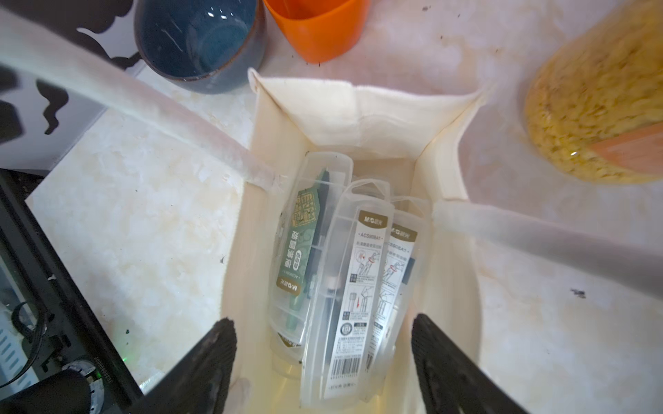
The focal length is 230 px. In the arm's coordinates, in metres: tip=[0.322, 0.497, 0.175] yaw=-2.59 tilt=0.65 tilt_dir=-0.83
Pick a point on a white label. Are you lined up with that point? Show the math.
White label: at (369, 236)
Going straight down, the gripper lands at: (337, 299)
Gap right in the picture ≈ 0.022 m
Gap up in the picture ≈ 0.039 m
Picture right, in the arm's axes = (cos(yaw), sin(yaw)) = (cos(-2.59), sin(-2.59)) = (-0.852, -0.524)
Picture up, in the arm's axes = (-sin(yaw), cos(yaw)) = (0.524, -0.852)
Move = gap right * picture right + gap up * picture up = 0.022 * (-0.852, -0.524) + 0.039 * (0.524, -0.852) = (0.002, -0.045) m
New position = tip + move = (0.322, 0.497) + (0.002, -0.045) = (0.324, 0.452) m
Distance to move = sqrt(0.002^2 + (-0.045)^2) = 0.045 m
Lined up (within 0.02 m)? 0.045 >= 0.02, so no
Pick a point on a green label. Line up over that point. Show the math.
Green label: at (300, 233)
Going straight down, the gripper lands at: (337, 299)
Gap right in the picture ≈ -0.026 m
Gap up in the picture ≈ 0.041 m
Picture right, in the arm's axes = (cos(yaw), sin(yaw)) = (cos(-2.59), sin(-2.59)) = (-0.852, -0.524)
Picture up, in the arm's axes = (-sin(yaw), cos(yaw)) = (0.524, -0.852)
Move = gap right * picture right + gap up * picture up = -0.026 * (-0.852, -0.524) + 0.041 * (0.524, -0.852) = (0.044, -0.021) m
New position = tip + move = (0.322, 0.497) + (0.044, -0.021) = (0.366, 0.476) m
Distance to move = sqrt(0.044^2 + (-0.021)^2) = 0.049 m
Lined up already (within 0.02 m)? 0.049 >= 0.02, so no
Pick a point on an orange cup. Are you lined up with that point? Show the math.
Orange cup: at (321, 26)
Going straight down, the gripper lands at: (337, 299)
Gap right in the picture ≈ -0.018 m
Gap up in the picture ≈ 0.225 m
Picture right, in the arm's axes = (cos(yaw), sin(yaw)) = (cos(-2.59), sin(-2.59)) = (-0.852, -0.524)
Picture up, in the arm's axes = (-sin(yaw), cos(yaw)) = (0.524, -0.852)
Move = gap right * picture right + gap up * picture up = -0.018 * (-0.852, -0.524) + 0.225 * (0.524, -0.852) = (0.133, -0.182) m
New position = tip + move = (0.322, 0.497) + (0.133, -0.182) = (0.455, 0.315) m
Distance to move = sqrt(0.133^2 + (-0.182)^2) = 0.225 m
Lined up (within 0.02 m)? 0.225 >= 0.02, so no
